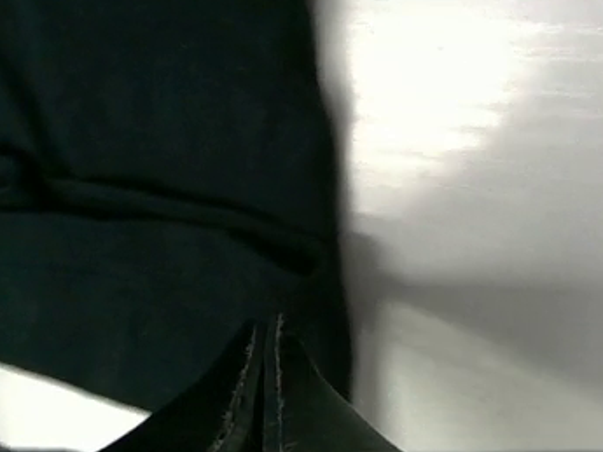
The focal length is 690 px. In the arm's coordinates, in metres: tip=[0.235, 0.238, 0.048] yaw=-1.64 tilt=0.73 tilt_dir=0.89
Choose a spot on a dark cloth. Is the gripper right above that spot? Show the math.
Dark cloth: at (70, 173)
Where the gripper would land: (320, 294)
Gap right in the picture ≈ -0.081 m
Gap up in the picture ≈ 0.014 m
Picture right, in the arm's axes = (cos(yaw), sin(yaw)) = (cos(-1.64), sin(-1.64)) = (-0.069, -0.998)
Picture up, in the arm's axes = (-sin(yaw), cos(yaw)) = (0.998, -0.069)
Move = gap right * picture right + gap up * picture up = -0.081 * (-0.069, -0.998) + 0.014 * (0.998, -0.069) = (0.020, 0.080) m
Target = tip + move = (0.235, 0.238) + (0.020, 0.080) = (0.255, 0.318) m
Length of the move = sqrt(0.020^2 + 0.080^2) = 0.082 m
Lined up (within 0.02 m)? 0.082 >= 0.02, so no
